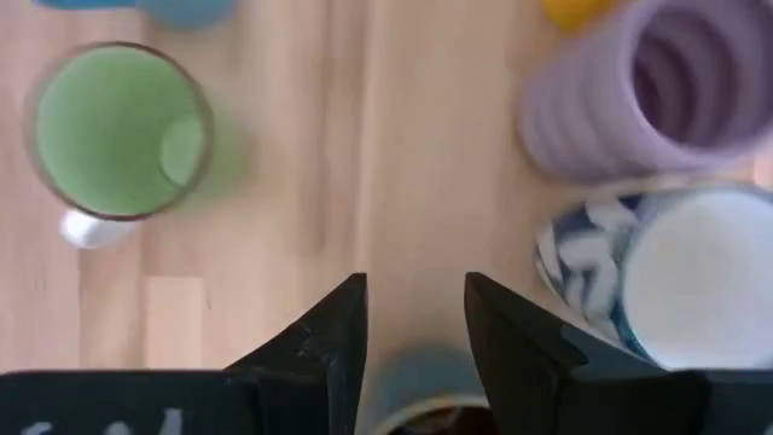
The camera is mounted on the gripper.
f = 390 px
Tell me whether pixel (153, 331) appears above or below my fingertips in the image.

below

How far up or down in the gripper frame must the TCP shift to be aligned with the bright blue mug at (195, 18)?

0.093 meters up

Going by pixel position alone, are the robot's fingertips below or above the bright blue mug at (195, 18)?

below

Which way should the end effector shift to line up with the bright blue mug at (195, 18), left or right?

left

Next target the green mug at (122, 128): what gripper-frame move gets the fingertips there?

0.172 meters to the left / 0.024 meters up / 0.148 meters forward

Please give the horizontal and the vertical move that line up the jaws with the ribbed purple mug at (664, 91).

0.145 meters to the right / 0.047 meters up

